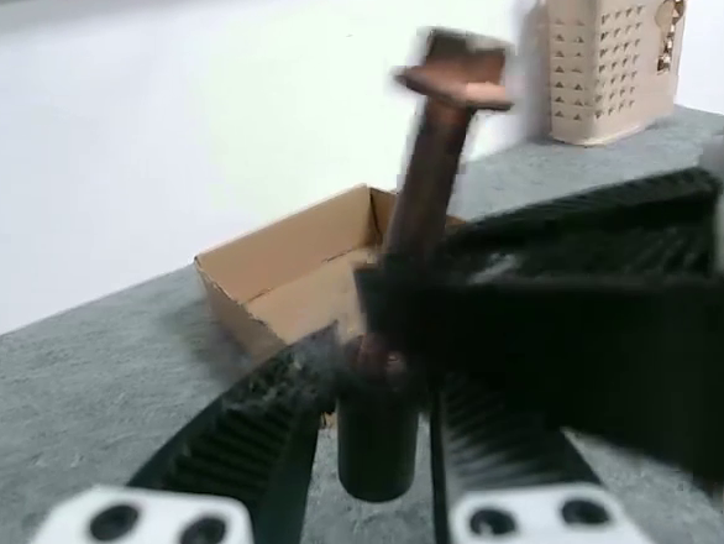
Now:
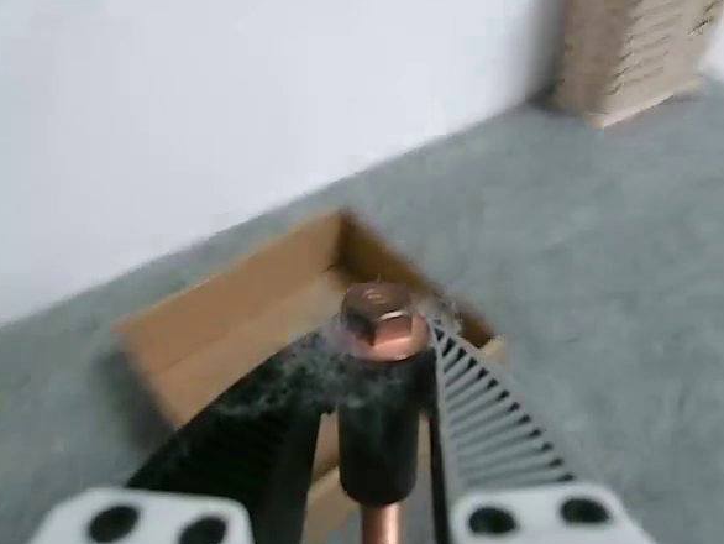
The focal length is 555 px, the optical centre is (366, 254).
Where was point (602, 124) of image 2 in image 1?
[592, 146]
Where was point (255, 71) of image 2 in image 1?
[297, 94]
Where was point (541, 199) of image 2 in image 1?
[544, 192]
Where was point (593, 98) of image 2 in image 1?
[579, 127]
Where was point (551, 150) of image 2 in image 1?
[549, 165]
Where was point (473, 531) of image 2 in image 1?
on the gripper
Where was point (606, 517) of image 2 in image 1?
on the gripper
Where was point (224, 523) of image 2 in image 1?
on the gripper
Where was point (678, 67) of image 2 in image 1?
[650, 102]
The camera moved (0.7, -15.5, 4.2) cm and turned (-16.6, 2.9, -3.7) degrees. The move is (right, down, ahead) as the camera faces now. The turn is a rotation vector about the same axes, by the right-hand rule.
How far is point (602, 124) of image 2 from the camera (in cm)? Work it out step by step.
Match in image 1: (592, 146)
Lens distortion: small
With the camera's turn undone = (592, 146) rotated by (16.6, -2.9, 3.7) degrees = (593, -16)
Parallax in y = -16 − 124 = -140 px
Pixels from centre = -16 − 254 = -270 px
Depth = (focal length × move down − pixels from centre × move ahead) / parallax = (555 × (-15.5) − (-270) × 4.2) / (-140) = (-8602.5 − (-1134)) / (-140) = -7468.5 / (-140) = 53.3 cm
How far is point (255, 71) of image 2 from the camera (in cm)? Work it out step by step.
Match in image 1: (297, 94)
Lens distortion: small
With the camera's turn undone = (297, 94) rotated by (16.6, -2.9, 3.7) degrees = (274, -110)
Parallax in y = -110 − 71 = -181 px
Pixels from centre = -110 − 254 = -364 px
Depth = (focal length × move down − pixels from centre × move ahead) / parallax = (555 × (-15.5) − (-364) × 4.2) / (-181) = (-8602.5 − (-1528.8)) / (-181) = -7073.7 / (-181) = 39.1 cm
